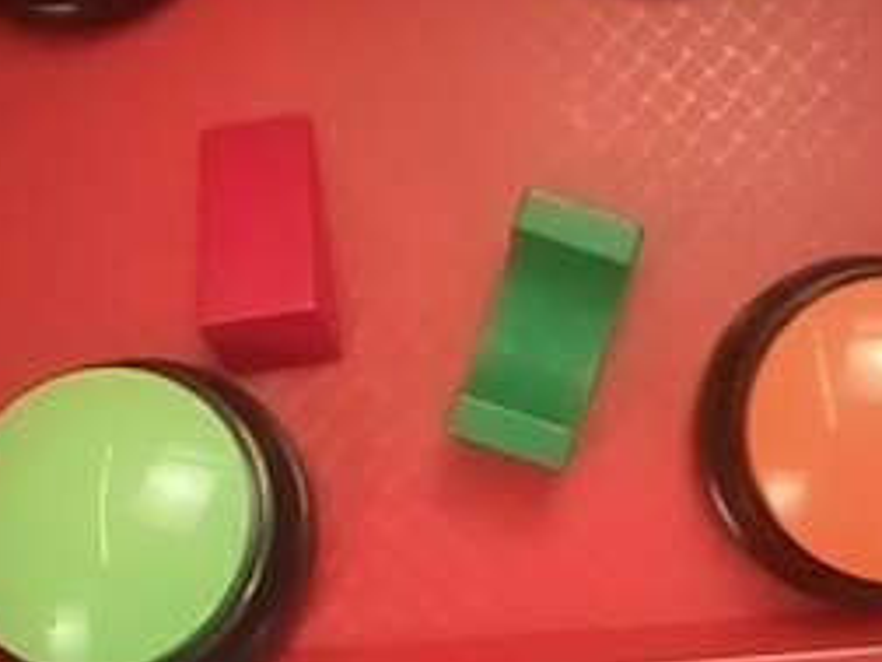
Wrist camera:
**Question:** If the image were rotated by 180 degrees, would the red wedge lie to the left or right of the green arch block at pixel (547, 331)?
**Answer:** Right

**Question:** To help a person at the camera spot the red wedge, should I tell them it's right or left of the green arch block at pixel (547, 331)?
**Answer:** Left

